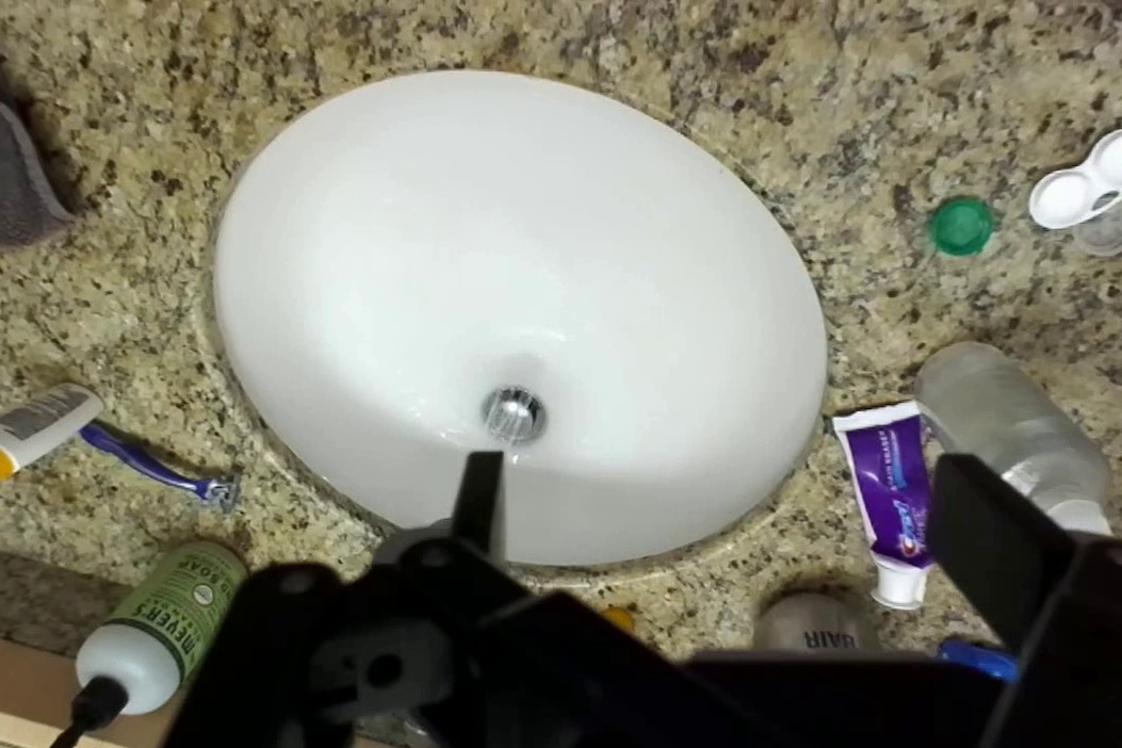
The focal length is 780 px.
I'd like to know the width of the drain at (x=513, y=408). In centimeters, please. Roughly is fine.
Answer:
Around 4 centimeters across.
